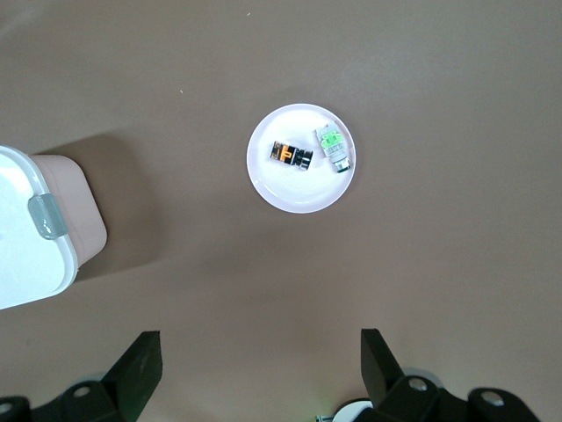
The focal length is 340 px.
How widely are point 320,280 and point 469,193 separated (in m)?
0.30

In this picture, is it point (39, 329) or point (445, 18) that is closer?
point (445, 18)

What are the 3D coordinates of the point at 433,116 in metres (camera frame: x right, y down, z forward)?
(0.247, -0.158, 0.556)

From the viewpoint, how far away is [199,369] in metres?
0.72

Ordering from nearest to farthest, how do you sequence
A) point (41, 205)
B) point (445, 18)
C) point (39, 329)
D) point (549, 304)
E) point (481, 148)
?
point (41, 205), point (445, 18), point (481, 148), point (549, 304), point (39, 329)

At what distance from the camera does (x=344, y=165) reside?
0.56 metres

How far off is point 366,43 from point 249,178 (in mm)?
292

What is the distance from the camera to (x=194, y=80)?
575mm

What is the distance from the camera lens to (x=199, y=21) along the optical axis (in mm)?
552

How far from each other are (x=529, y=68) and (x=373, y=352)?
60.0cm

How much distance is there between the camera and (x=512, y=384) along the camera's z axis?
66.0cm

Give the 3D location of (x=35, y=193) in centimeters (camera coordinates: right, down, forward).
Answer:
(-35.4, -2.7, 48.2)

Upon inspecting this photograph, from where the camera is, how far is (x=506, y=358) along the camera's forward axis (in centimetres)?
64.8

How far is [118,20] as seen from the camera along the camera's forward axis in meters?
0.56

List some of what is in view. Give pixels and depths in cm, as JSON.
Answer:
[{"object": "plate", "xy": [299, 198], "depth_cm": 60.3}, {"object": "orange switch", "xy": [291, 156], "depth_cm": 55.6}]

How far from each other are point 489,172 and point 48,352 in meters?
0.96

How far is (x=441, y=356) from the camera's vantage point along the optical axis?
2.163 ft

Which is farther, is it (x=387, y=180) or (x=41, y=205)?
(x=387, y=180)
